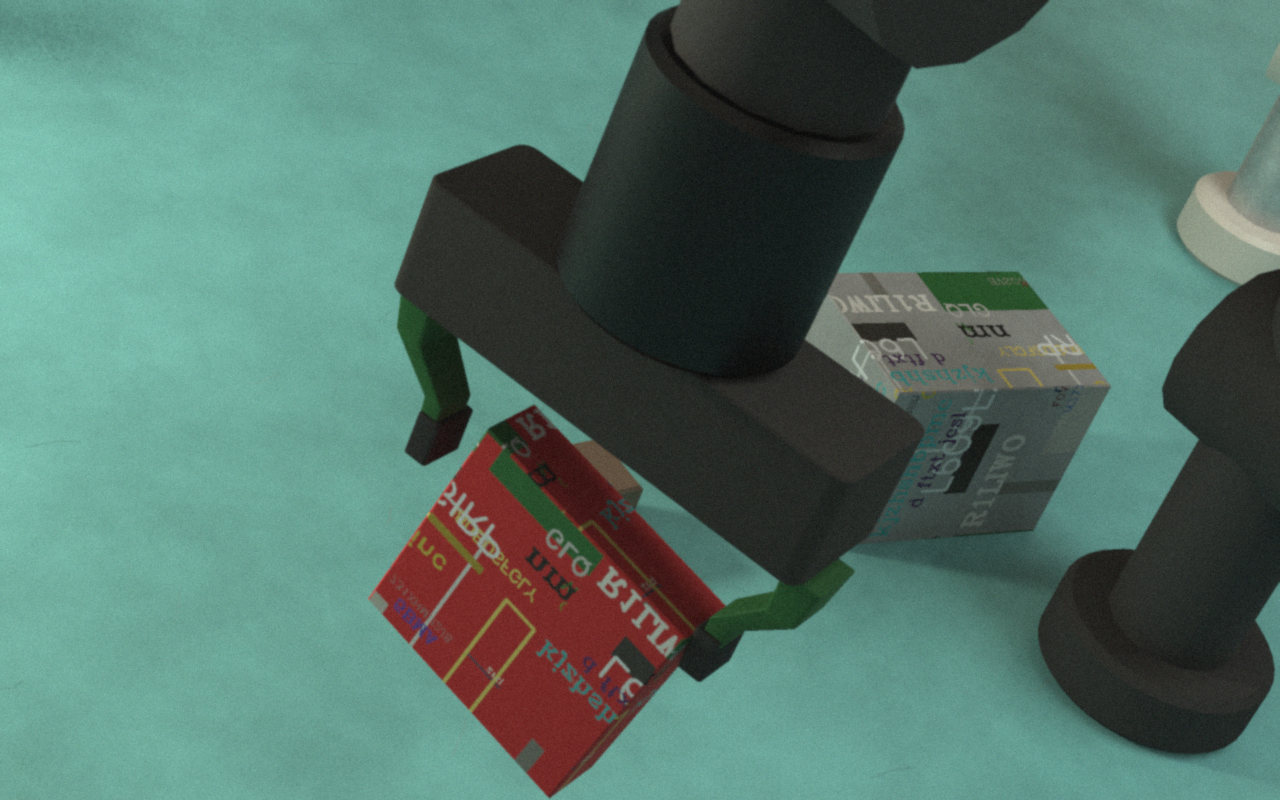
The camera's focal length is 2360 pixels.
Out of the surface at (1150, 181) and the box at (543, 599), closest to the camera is the box at (543, 599).
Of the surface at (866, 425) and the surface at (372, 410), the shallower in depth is the surface at (866, 425).
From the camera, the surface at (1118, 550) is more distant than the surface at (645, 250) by 50.8 cm.
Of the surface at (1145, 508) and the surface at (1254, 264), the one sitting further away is the surface at (1254, 264).
